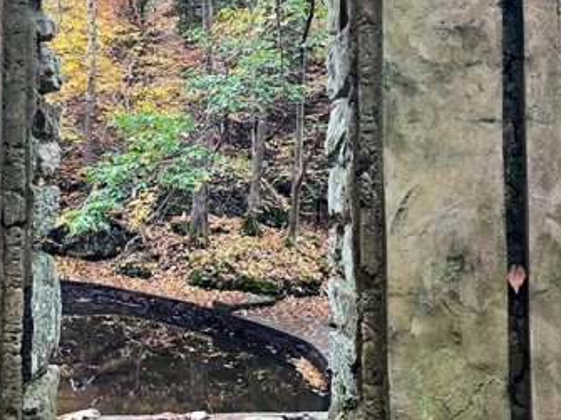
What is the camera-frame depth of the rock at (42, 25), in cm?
299.4
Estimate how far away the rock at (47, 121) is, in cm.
299.0
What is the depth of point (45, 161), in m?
3.025
